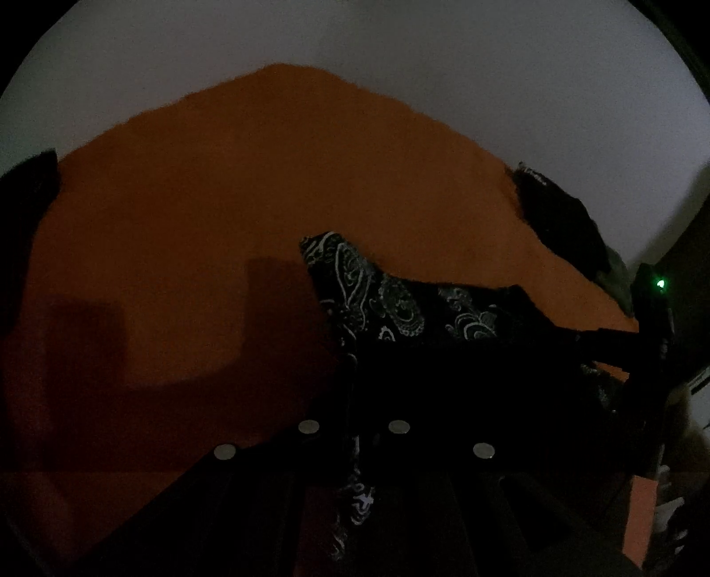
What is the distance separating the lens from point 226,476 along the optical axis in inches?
2.37

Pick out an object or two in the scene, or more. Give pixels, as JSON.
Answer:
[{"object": "orange cloth", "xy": [222, 213]}, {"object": "pale wall", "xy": [444, 67]}, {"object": "green light", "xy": [660, 283]}]
